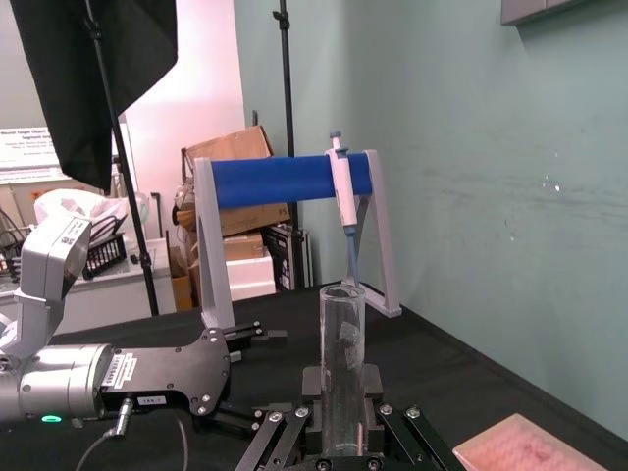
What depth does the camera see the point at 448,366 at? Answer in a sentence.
From the look of it, the point at 448,366 is 504 millimetres from the camera.
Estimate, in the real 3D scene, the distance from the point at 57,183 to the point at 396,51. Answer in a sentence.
The point at 396,51 lies at a distance from the point at 57,183 of about 1389 millimetres.
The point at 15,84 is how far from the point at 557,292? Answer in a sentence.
The point at 15,84 lies at a distance from the point at 557,292 of about 2887 millimetres.
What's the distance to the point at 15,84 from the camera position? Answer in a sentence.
In camera coordinates, the point at 15,84 has a depth of 2249 millimetres.
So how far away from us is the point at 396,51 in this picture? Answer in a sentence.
The distance between the lens and the point at 396,51 is 1032 millimetres.
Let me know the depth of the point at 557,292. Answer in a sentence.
The point at 557,292 has a depth from the camera of 717 millimetres.
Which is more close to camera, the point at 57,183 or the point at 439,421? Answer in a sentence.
Of the point at 57,183 and the point at 439,421, the shallower in depth is the point at 439,421.
